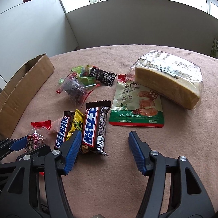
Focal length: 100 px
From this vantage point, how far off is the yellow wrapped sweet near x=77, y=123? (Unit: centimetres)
About 13 centimetres from the camera.
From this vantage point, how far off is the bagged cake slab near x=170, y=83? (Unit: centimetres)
About 12 centimetres from the camera.
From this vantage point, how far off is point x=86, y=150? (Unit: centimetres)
About 11 centimetres from the camera.
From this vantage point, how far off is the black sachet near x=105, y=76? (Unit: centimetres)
About 18 centimetres from the camera.
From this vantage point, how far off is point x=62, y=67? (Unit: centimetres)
About 27 centimetres from the camera.
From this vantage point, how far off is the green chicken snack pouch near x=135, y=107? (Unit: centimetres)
About 14 centimetres from the camera.
